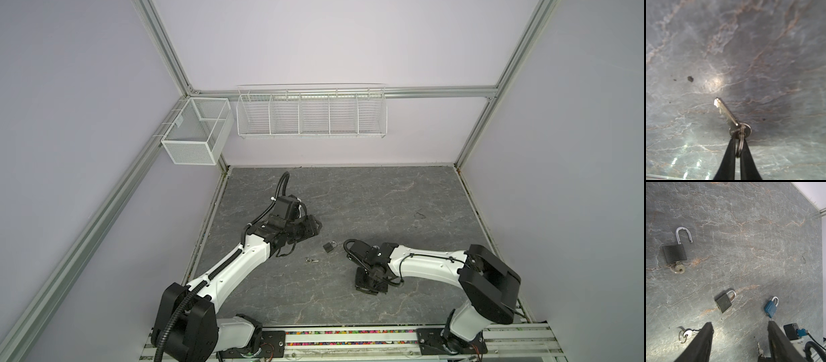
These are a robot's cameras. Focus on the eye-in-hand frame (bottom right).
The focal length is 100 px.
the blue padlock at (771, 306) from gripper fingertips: 0.241 metres
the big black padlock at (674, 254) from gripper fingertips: 0.158 metres
